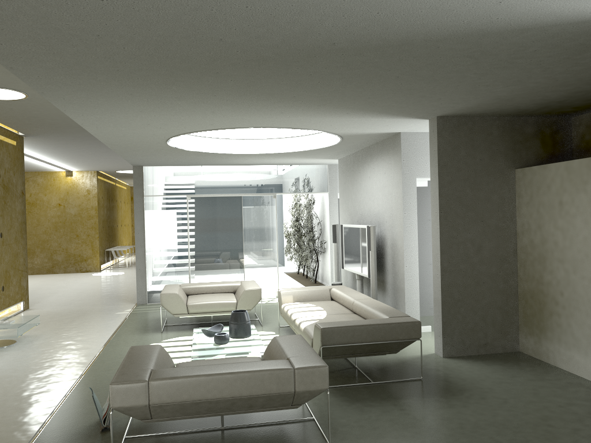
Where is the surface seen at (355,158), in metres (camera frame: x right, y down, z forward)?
(1.03, -1.07, 8.72)

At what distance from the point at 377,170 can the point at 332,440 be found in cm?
472

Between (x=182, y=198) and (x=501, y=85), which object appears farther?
(x=182, y=198)

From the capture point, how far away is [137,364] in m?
3.74

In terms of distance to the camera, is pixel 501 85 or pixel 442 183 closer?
pixel 501 85

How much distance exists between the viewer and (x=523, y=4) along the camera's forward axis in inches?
105

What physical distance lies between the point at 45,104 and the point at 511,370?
22.4 ft

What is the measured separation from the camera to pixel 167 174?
33.0 feet

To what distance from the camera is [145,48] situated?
318 cm

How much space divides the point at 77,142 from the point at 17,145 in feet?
4.34

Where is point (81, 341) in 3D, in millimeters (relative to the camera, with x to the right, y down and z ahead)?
(-2925, 1642, 6982)

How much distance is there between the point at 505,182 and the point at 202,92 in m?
3.59

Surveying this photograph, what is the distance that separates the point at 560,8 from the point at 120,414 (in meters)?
4.30

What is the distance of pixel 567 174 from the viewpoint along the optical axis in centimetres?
505

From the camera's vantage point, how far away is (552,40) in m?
3.26

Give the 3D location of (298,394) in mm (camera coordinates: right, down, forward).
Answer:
(22, 1215, 3587)

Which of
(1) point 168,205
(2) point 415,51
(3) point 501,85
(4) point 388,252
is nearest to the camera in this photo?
(2) point 415,51

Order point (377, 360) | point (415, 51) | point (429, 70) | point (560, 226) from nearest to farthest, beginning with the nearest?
point (415, 51)
point (429, 70)
point (560, 226)
point (377, 360)

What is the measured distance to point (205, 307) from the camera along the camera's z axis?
748 centimetres

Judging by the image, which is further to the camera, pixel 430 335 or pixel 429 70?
pixel 430 335

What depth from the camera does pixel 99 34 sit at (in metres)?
2.94

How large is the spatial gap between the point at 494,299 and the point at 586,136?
211 cm

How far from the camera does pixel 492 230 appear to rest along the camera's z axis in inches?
230
